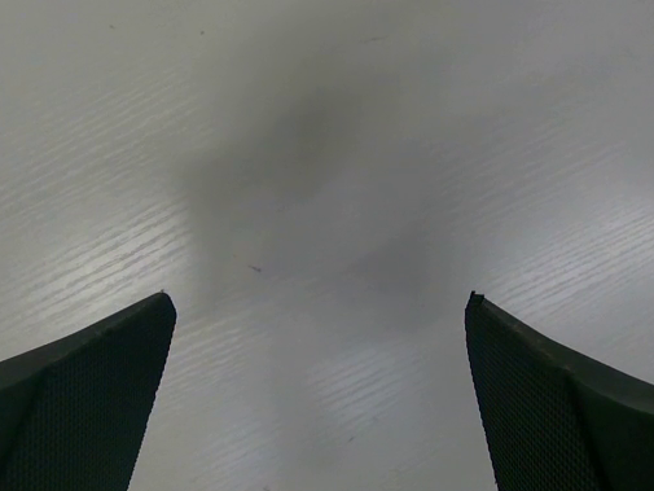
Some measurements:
Q: Estimate the distance from the camera to the point at (170, 487).
A: About 25.6 cm
Q: If I'm looking through this camera, how far away is the point at (522, 161)?
A: About 25.0 cm
Q: Which one is more in the foreground, the point at (26, 126) or the point at (77, 490)?
A: The point at (77, 490)
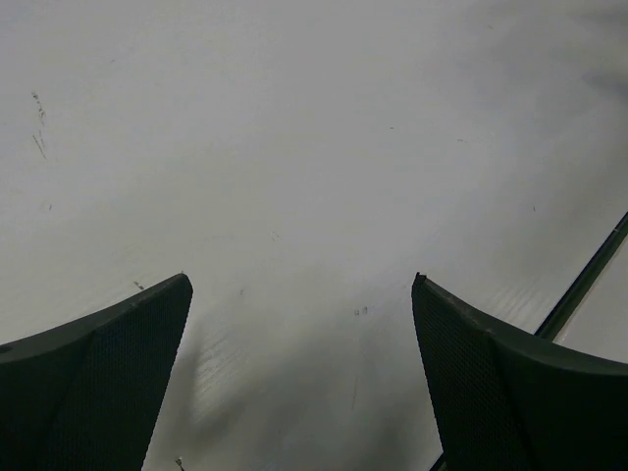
Q: Estimate the distance from the camera to the point at (413, 221).
A: About 24.8 cm
Q: If I'm looking through this camera, how far away is the point at (310, 234)?
A: About 22.7 cm
Q: Which one is more in the foreground, the point at (110, 438) or the point at (624, 148)?
A: The point at (110, 438)
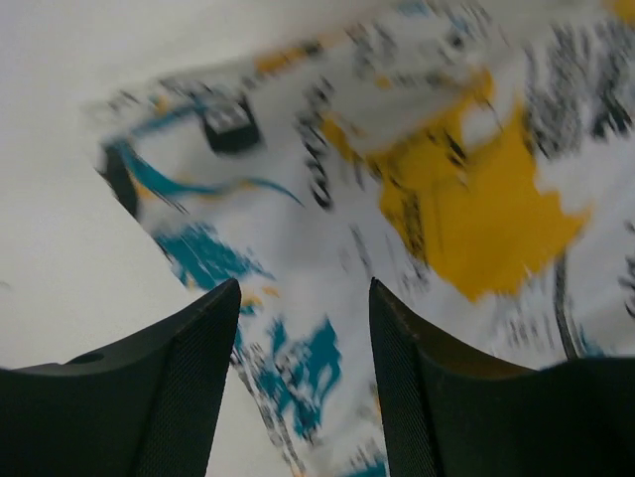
Q: Estimate the distance from the camera to the point at (600, 432).
A: About 3.2 cm
Q: If I'm looking through this camera, how far away is the point at (406, 445)?
A: About 8.2 cm
Q: Which one is more in the foreground, the point at (614, 46) or the point at (161, 274)?
A: The point at (614, 46)
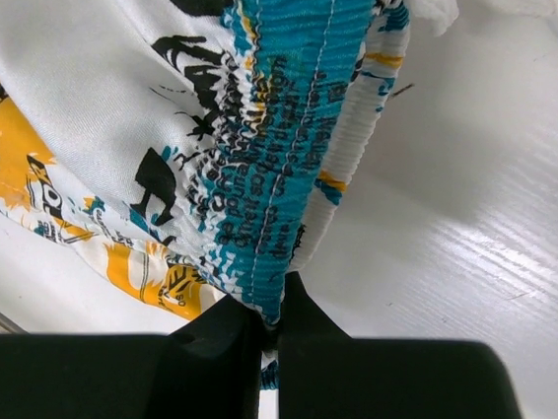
Q: Estimate the distance from the camera to the point at (368, 114).
A: About 10.0 cm
Q: If I'm looking through this camera, how far away is the point at (487, 41)?
A: About 10.7 cm
Q: Which one is more in the foreground, the point at (2, 25) or the point at (102, 303)?
A: The point at (2, 25)
